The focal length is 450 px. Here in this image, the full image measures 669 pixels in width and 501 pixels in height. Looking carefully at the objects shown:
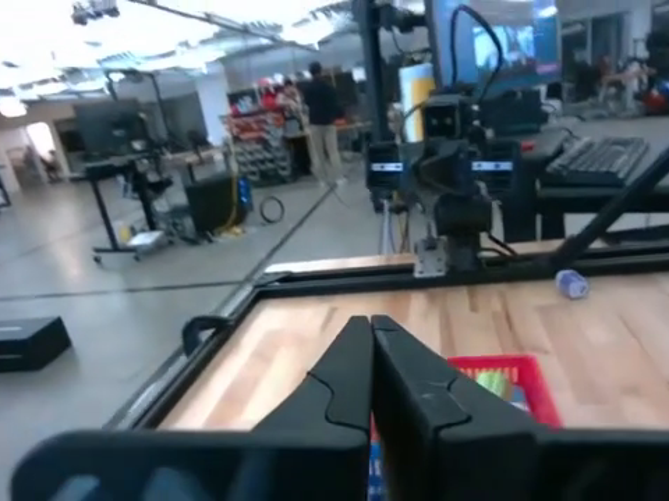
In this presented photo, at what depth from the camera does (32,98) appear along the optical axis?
15.792 ft

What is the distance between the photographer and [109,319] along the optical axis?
2917 millimetres

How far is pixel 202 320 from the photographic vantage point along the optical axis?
0.69 m

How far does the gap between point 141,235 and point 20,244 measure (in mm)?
2026

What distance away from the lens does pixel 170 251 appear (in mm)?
4120

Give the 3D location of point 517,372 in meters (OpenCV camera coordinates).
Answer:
(0.177, 0.118, 0.435)

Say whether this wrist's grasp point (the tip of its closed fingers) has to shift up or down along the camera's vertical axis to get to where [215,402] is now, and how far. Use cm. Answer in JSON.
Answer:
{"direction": "down", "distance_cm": 16.5}

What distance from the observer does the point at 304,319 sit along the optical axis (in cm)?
71.2

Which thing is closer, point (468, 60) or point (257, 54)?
point (468, 60)

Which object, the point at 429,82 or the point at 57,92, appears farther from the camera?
the point at 57,92

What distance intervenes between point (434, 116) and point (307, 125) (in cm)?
459.0

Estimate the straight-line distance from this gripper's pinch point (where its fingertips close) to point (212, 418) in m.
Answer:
0.46

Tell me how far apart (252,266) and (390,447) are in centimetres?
337.6

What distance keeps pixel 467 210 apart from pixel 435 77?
0.44m

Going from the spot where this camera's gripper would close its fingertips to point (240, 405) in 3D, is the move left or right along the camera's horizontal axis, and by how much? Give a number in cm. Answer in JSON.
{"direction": "left", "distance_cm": 12.0}

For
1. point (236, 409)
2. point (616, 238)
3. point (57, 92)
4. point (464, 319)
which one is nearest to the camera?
point (236, 409)

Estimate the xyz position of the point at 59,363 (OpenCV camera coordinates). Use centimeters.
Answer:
(-152.5, 62.9, 245.4)

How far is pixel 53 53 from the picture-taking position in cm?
467.5

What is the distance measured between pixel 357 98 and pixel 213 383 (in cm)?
466.8

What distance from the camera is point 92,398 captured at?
208.4 centimetres

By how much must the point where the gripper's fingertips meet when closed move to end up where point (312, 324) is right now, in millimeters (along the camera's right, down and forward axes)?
(-42, 94, 578)

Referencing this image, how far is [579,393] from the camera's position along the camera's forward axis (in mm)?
455

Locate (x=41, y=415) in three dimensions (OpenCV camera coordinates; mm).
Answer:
(-1342, 756, 2019)

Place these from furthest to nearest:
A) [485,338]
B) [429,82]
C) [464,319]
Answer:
[429,82], [464,319], [485,338]

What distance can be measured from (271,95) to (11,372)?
362.7cm

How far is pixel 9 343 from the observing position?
8.011 ft

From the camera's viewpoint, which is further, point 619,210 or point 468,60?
point 468,60
